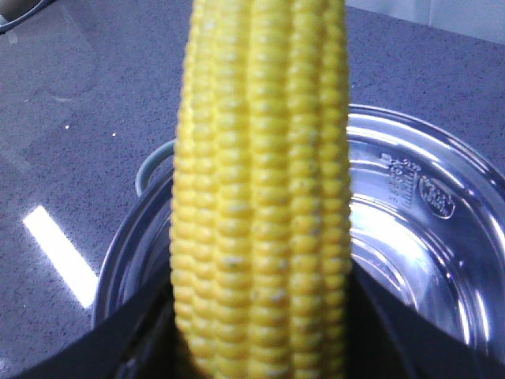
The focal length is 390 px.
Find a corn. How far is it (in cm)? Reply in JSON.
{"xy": [260, 260], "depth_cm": 8.1}
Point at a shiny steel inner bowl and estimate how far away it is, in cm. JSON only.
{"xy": [428, 203], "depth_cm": 25.7}
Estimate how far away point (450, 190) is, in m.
0.233
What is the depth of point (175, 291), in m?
0.089
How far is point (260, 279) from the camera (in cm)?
8.1
